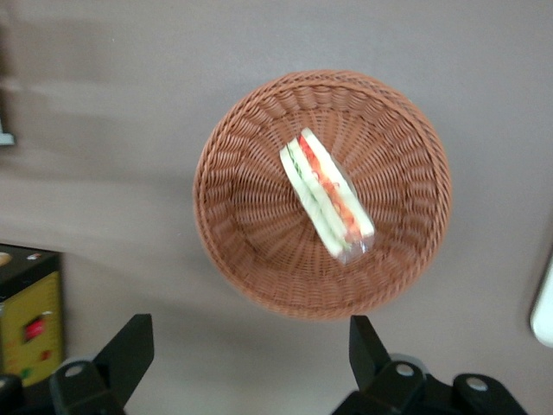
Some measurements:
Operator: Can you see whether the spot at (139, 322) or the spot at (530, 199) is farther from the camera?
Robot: The spot at (530, 199)
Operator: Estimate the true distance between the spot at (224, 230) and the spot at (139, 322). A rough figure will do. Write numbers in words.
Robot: Twenty-nine centimetres
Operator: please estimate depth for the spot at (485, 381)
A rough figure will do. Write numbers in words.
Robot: Nine centimetres
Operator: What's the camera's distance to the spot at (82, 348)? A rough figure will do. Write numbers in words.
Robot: Fifty-two centimetres
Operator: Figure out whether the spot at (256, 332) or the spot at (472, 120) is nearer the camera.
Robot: The spot at (472, 120)
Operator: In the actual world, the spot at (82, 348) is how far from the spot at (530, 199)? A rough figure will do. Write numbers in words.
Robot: Sixty-seven centimetres
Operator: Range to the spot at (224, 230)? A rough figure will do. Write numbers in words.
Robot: Forty-two centimetres
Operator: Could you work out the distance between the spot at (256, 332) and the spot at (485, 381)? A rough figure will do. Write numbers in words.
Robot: Forty-three centimetres
